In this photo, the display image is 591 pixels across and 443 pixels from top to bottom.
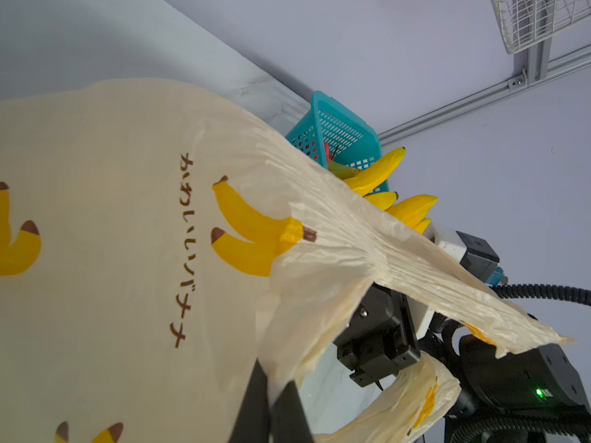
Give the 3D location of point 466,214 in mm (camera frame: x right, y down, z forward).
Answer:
(432, -17, 722)

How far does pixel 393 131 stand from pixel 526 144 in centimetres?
30.2

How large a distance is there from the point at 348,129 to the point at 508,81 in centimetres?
44.3

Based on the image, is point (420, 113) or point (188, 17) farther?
point (420, 113)

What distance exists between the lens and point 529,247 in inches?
25.48

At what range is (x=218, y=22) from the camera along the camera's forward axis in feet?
1.326

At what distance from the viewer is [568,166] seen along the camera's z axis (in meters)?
0.619

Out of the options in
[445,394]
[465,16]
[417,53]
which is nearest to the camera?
[445,394]

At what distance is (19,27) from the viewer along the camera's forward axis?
0.694 ft

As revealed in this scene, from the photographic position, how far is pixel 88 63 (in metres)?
0.251

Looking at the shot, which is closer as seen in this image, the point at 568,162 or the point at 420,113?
the point at 568,162

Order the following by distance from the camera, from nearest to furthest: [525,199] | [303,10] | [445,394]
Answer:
[445,394] → [303,10] → [525,199]

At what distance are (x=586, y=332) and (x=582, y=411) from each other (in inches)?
20.30

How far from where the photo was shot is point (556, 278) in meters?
0.617

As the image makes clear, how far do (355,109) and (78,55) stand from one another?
0.591m

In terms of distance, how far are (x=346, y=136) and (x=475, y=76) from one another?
355 mm

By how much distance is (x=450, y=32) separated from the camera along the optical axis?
1.663 ft

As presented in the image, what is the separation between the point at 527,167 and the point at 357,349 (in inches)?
26.28

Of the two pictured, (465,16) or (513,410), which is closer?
(513,410)

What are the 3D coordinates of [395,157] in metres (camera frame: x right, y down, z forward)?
(0.162, -0.099, 0.454)

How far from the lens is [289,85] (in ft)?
1.862

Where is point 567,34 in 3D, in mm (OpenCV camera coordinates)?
(513, -331, 549)

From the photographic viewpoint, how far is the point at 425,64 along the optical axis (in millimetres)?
577
